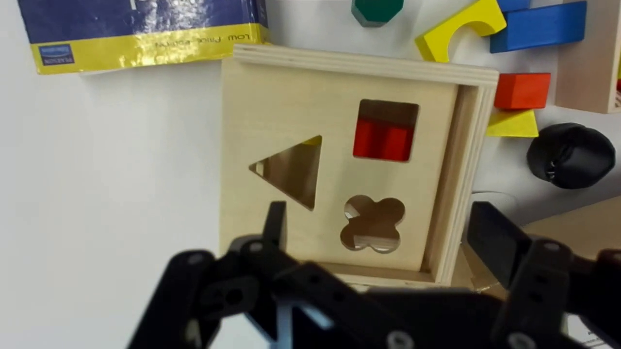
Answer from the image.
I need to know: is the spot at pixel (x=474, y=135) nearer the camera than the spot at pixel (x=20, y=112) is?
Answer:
Yes.
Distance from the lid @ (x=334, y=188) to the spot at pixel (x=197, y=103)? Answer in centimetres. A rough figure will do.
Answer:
19 cm.
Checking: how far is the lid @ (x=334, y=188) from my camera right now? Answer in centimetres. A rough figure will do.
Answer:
22 cm.
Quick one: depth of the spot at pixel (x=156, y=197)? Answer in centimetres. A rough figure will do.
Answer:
37 cm.
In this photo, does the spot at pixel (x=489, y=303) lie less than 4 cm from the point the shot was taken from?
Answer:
No.
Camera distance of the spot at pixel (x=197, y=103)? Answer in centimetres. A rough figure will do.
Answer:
34 cm.
